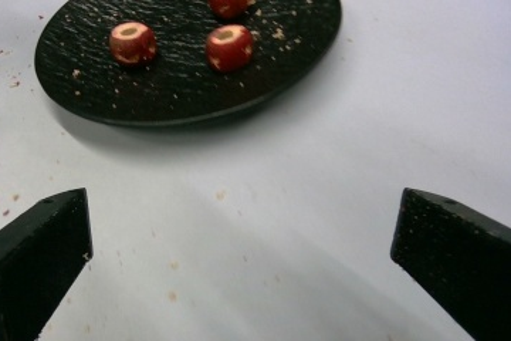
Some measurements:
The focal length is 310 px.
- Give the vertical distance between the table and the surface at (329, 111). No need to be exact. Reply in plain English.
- The surface at (329, 111) is 0 mm above the table.
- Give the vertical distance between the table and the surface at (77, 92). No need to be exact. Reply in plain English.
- The surface at (77, 92) is 20 mm above the table.
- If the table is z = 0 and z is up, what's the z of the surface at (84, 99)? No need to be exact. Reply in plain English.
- Measured up from the table, the surface at (84, 99) is at 19 mm.
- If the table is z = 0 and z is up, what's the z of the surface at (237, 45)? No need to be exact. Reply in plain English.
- Relative to the table, the height of the surface at (237, 45) is 25 mm.
